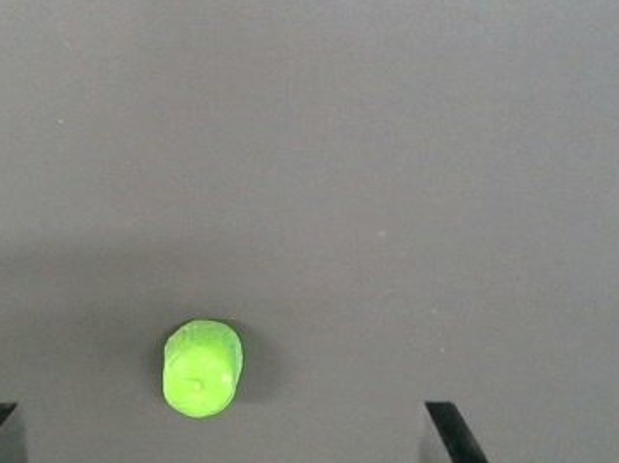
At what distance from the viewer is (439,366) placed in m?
0.632

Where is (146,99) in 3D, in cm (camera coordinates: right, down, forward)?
(-13.8, -11.1, 55.2)

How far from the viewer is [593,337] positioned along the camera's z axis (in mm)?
632

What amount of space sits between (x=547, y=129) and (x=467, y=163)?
7.2 cm

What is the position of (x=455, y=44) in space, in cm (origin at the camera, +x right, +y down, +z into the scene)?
(11.9, -15.4, 55.4)

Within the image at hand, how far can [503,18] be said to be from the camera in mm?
551

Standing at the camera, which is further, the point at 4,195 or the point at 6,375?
the point at 6,375

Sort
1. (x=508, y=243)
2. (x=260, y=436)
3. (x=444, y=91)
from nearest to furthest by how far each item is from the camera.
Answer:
(x=444, y=91) < (x=508, y=243) < (x=260, y=436)

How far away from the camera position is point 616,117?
57.8 centimetres

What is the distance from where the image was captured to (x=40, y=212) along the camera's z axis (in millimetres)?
574

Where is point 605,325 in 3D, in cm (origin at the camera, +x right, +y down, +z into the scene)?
(26.5, 8.3, 62.9)

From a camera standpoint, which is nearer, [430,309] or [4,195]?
[4,195]

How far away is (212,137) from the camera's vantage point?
0.564m

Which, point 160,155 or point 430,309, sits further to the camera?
point 430,309

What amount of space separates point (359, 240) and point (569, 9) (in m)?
0.256

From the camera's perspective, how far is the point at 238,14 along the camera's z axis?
21.15 inches

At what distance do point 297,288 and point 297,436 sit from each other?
147mm

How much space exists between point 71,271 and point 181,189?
126 millimetres

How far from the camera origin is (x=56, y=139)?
0.557 metres

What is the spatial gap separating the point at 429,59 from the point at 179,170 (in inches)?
9.03

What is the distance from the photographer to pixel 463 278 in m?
0.610

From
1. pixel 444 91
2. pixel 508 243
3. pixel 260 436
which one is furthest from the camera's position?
pixel 260 436

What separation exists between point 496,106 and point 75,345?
16.89 inches
